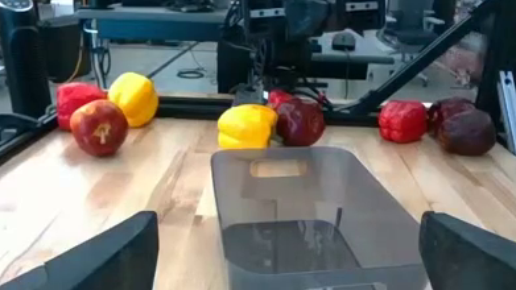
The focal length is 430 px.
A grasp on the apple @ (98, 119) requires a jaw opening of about 7.1 cm.
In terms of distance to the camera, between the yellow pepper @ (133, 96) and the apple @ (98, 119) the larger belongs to the yellow pepper.
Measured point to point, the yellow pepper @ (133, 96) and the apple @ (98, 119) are 13.2 cm apart.
